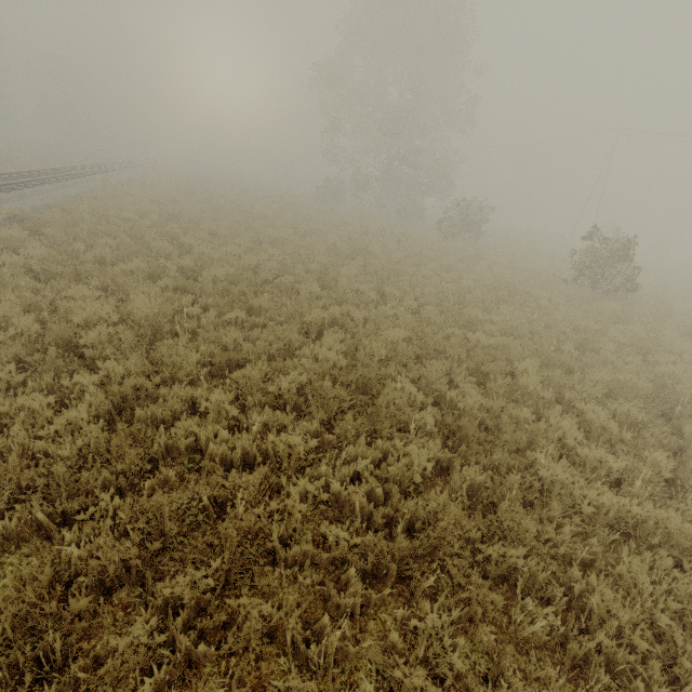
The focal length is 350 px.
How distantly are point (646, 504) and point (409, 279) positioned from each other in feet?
31.7

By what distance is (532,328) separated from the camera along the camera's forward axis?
32.4 feet

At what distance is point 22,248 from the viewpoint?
376 inches

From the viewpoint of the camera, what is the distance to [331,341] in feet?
21.5

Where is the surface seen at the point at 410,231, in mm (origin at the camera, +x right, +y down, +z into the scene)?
(4643, -8232, 24969)

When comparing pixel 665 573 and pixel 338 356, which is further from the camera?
pixel 338 356

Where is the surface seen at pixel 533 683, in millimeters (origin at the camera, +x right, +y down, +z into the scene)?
(1503, 2707, 2771)

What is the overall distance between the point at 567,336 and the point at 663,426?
427 cm

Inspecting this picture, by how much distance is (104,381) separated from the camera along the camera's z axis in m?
4.99

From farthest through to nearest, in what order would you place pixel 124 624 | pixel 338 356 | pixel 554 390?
pixel 554 390 > pixel 338 356 > pixel 124 624

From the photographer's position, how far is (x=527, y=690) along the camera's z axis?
2525 mm

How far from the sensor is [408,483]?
4.27 meters

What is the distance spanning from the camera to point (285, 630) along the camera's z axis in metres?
2.76

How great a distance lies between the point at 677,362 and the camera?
9320 millimetres

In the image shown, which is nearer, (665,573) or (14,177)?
(665,573)

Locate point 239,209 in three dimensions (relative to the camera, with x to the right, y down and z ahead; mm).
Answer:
(-6680, -8580, 21703)

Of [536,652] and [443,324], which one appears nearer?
[536,652]

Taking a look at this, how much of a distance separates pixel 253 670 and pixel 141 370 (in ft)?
13.7

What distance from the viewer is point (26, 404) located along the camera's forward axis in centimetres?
411

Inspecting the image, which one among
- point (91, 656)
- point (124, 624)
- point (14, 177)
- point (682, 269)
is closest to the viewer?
point (91, 656)
